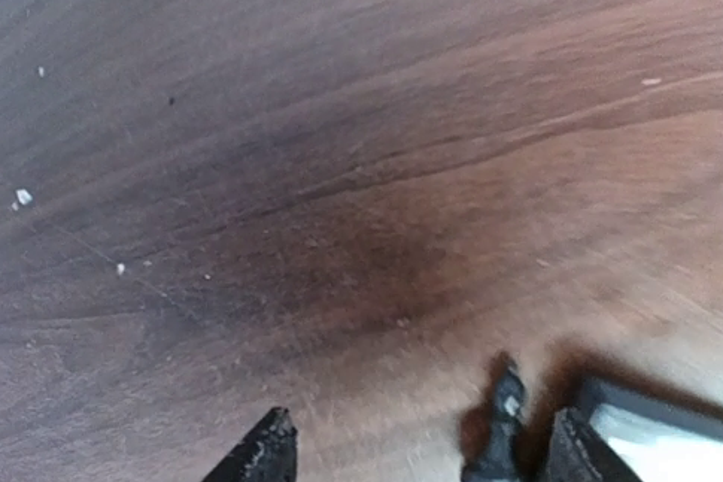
Q: Estimate the straight-line distance from the gripper tips to the board located at x=719, y=437. Use cm.
A: 9.0
